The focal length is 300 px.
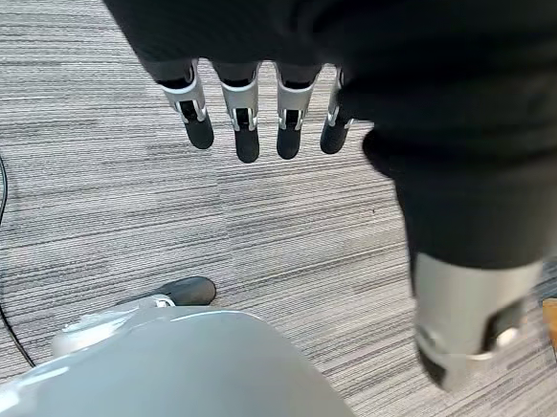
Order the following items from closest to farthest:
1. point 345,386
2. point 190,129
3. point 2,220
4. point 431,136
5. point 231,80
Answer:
point 431,136 < point 231,80 < point 190,129 < point 2,220 < point 345,386

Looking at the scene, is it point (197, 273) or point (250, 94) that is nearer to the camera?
point (250, 94)

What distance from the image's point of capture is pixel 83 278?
20.98 inches

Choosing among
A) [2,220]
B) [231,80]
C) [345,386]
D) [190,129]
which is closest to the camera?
[231,80]

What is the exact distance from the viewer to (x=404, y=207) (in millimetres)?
72

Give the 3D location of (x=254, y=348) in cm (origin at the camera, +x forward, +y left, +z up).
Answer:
(14.5, 1.2, -6.9)

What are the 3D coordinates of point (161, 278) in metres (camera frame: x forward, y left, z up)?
(0.559, 0.216, -0.131)

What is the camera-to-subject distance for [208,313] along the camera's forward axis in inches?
6.75

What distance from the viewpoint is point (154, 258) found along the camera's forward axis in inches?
22.12

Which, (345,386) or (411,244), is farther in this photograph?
(345,386)

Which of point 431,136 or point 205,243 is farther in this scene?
point 205,243

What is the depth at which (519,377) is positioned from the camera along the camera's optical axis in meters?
0.736

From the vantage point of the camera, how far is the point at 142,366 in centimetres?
12.9

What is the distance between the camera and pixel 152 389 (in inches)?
4.59

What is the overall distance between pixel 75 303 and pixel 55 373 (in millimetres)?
476

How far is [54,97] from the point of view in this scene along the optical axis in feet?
1.887

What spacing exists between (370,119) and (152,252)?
568 mm

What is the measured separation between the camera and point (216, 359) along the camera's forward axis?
0.132 metres

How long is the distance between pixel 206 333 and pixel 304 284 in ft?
1.612

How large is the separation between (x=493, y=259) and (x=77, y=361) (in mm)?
166

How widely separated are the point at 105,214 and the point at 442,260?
23.71 inches

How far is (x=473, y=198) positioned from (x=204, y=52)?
0.071 meters

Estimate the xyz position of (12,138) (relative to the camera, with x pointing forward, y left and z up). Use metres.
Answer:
(0.547, 0.466, 0.123)
